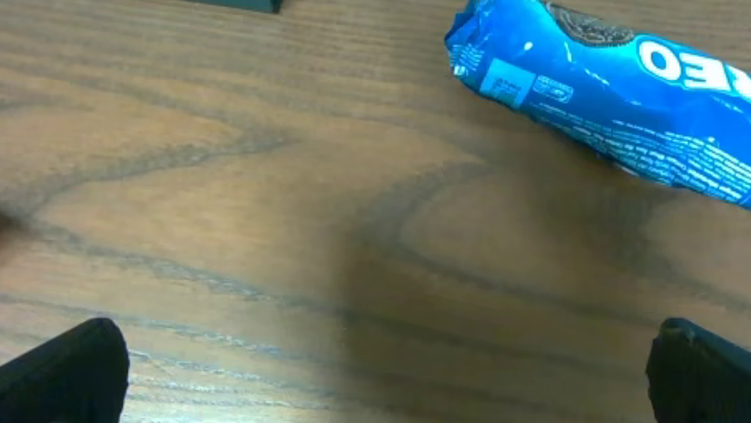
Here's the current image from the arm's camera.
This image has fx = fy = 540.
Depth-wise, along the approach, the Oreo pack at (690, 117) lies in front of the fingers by 4 inches.
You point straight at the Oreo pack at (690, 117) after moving 4 inches right and 0 inches up.
